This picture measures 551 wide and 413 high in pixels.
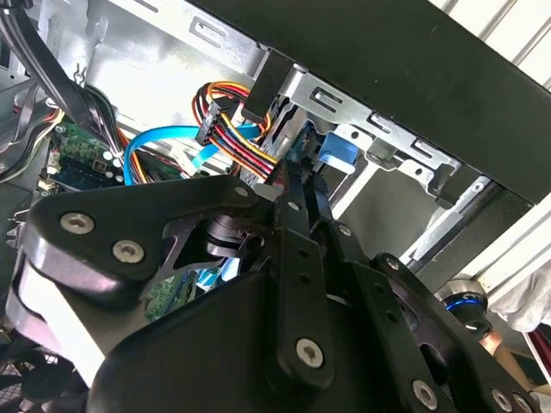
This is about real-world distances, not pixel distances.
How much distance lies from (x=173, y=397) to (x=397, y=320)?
0.182 ft

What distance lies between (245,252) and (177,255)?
21 millimetres

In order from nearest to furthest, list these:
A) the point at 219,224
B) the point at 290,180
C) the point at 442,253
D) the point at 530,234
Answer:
the point at 219,224 → the point at 290,180 → the point at 442,253 → the point at 530,234

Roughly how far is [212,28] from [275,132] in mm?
88

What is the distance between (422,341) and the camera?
10.0 cm

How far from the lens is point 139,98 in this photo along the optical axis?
0.952 ft

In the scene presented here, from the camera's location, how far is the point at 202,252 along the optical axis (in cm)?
10.6

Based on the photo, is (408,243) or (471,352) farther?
(408,243)

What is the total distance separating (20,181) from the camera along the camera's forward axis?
32.1 centimetres

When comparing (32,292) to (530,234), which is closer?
(32,292)

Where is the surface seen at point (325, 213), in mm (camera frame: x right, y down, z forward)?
(20, 3, 131)

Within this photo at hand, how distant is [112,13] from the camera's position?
0.836 feet

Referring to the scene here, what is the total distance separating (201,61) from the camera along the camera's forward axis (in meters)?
0.275

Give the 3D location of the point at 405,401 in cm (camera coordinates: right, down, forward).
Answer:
(2.4, 3.6, 6.2)

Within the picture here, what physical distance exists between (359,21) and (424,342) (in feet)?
0.328

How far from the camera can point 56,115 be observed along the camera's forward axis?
25.9 centimetres

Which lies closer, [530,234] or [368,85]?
[368,85]

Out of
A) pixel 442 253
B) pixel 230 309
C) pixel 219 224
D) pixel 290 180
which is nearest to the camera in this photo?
pixel 230 309

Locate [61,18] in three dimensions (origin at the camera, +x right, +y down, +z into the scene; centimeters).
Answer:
(-12.8, -11.2, 20.3)

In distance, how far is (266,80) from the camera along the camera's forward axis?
0.121 m

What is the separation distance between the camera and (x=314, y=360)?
6.3 cm

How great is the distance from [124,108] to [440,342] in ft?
0.963

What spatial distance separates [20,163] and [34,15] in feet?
0.474
